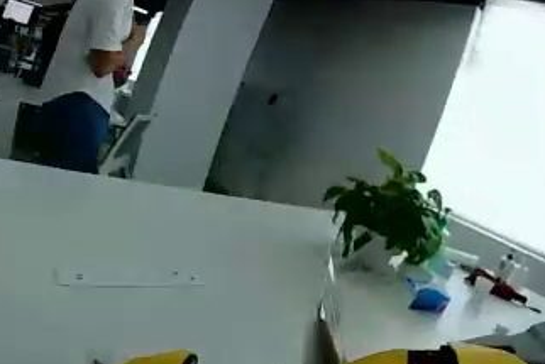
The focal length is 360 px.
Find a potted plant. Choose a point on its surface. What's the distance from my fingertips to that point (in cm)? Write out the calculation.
Where the fingertips would meet: pixel (313, 324), depth ≈ 12.4 cm
Potted plant: pixel (390, 219), depth ≈ 103.4 cm
Forward = object depth - fingertip depth = 103.4 - 12.4 = 91.0 cm
Right of the fingertips ≈ 20.6 cm
Down from the fingertips ≈ 4.6 cm
Distance = √(forward² + right² + down²) = √(91.0² + 20.6² + 4.6²) = 93.4 cm
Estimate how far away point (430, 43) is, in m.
2.753
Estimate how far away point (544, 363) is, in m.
0.129
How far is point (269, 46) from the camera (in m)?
4.021
